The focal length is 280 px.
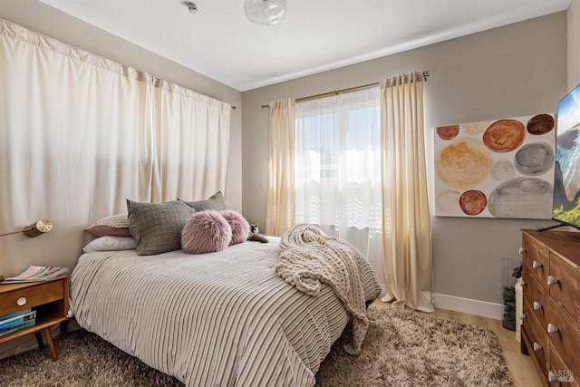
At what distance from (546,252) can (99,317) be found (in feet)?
8.56

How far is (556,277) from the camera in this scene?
1244 millimetres

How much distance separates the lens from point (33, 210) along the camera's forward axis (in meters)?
2.01

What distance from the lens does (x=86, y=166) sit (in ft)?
7.51

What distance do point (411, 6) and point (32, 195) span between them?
3244 mm

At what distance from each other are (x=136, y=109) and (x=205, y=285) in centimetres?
206

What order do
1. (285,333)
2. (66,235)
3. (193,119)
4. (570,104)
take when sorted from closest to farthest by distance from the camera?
(285,333) → (570,104) → (66,235) → (193,119)

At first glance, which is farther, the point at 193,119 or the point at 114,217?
the point at 193,119

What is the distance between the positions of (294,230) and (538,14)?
8.90 ft

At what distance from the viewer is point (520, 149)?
2.36 meters

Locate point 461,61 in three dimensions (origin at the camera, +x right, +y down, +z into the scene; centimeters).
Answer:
(162, -125, 260)

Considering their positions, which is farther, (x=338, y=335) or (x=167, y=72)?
(x=167, y=72)

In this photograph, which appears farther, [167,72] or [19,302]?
[167,72]

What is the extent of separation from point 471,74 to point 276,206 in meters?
2.48

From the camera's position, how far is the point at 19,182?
6.35 feet

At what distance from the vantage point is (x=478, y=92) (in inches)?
99.8

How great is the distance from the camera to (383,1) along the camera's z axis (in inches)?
85.1

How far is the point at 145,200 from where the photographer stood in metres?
2.71

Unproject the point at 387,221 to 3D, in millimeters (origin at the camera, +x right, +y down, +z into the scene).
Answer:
(1028, 296, 2910)

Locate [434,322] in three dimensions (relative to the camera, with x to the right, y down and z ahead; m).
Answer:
(1.23, 1.09, 2.34)

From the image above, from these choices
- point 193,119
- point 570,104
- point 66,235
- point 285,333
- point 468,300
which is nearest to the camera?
point 285,333

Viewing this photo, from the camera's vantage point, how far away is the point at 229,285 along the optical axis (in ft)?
4.56

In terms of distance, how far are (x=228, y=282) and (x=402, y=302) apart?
6.79ft
